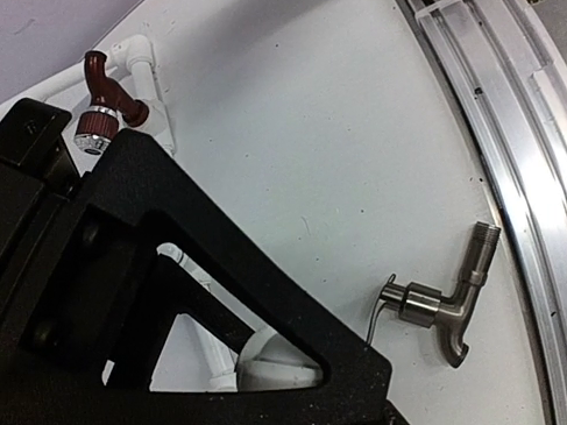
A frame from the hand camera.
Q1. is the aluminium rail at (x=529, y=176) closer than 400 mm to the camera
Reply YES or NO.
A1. YES

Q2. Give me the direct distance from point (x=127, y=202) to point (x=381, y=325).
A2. 270 mm

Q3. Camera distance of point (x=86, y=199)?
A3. 70 mm

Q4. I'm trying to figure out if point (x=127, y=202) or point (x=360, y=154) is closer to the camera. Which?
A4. point (x=127, y=202)

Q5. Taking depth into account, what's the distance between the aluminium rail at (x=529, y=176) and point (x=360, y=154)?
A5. 136 mm

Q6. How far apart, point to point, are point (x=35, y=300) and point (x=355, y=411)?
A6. 69 mm

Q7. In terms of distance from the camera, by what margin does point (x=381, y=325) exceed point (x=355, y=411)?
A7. 225 mm

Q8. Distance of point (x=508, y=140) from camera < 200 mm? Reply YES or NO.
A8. NO

